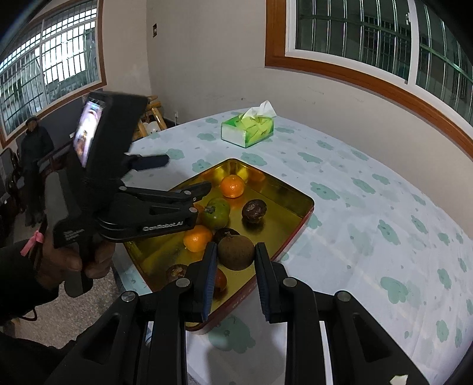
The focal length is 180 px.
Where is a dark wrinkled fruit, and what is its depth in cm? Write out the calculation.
Pixel: (254, 209)
Endpoints: (245, 220), (262, 200)
Apparent span = √((262 − 245)² + (220 − 200)²) = 26 px
True span ≈ 4.0 cm
Depth = focal length × true span / apparent span = 180 × 4.0 / 26 = 27.7 cm
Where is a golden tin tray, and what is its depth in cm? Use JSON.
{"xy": [307, 203], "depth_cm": 25.8}
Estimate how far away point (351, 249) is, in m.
0.239
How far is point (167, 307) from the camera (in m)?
0.058
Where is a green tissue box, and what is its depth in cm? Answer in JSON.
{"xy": [248, 130], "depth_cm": 44.0}
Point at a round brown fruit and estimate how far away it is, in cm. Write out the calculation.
Pixel: (236, 253)
Endpoints: (236, 234), (236, 270)
Apparent span = 270 − 234 = 36 px
True span ≈ 2.3 cm
Depth = focal length × true span / apparent span = 180 × 2.3 / 36 = 11.5 cm
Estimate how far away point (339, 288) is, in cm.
19.6
